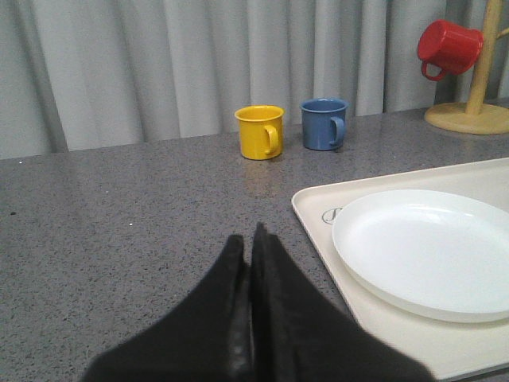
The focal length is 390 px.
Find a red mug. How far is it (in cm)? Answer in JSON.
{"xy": [451, 47], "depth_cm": 61.3}
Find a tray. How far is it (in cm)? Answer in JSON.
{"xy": [456, 350], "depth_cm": 28.0}
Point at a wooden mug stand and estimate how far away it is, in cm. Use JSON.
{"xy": [474, 117], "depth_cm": 69.6}
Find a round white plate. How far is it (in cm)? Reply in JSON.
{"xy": [428, 251], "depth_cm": 37.9}
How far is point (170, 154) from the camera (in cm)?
66.2
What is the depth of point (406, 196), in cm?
44.9
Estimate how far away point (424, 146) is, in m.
0.626
